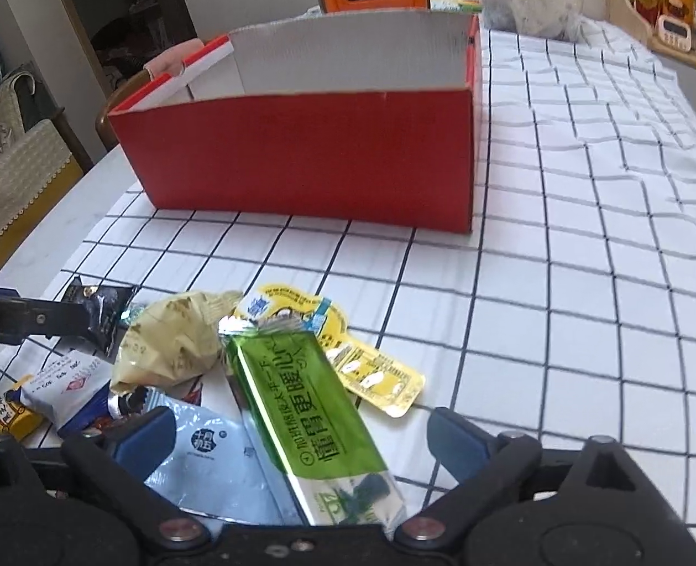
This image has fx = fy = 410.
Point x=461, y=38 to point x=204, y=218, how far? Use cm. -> 30.2 cm
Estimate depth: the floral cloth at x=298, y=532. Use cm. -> I don't see a floral cloth.
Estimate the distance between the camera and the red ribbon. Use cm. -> This image doesn't seem to have a red ribbon in it.
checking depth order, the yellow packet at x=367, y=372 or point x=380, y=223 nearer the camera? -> the yellow packet at x=367, y=372
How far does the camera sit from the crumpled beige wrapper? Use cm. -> 20.0 cm
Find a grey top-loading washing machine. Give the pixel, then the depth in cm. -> I can't see the grey top-loading washing machine here.
